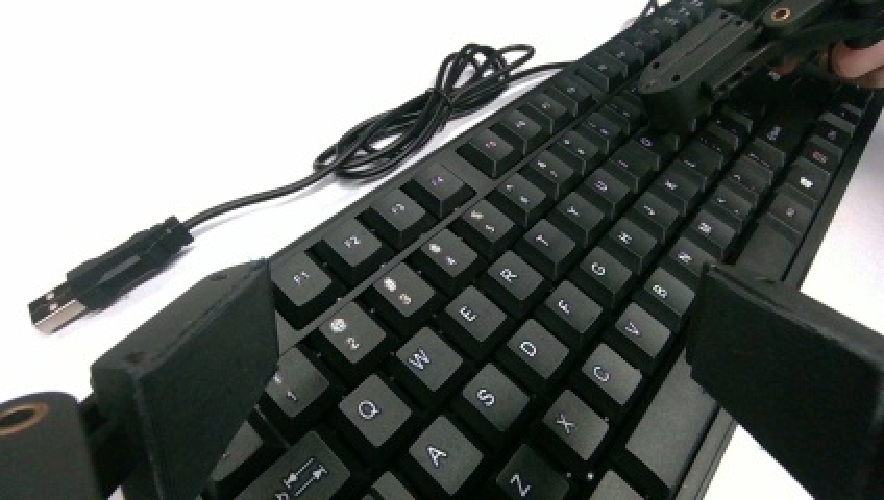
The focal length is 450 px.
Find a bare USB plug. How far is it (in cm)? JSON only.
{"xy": [111, 273], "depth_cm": 13.3}
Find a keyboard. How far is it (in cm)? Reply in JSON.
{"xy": [482, 296], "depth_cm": 13.2}
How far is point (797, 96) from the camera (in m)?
0.228
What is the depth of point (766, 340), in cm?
7.4
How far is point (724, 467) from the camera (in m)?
0.131
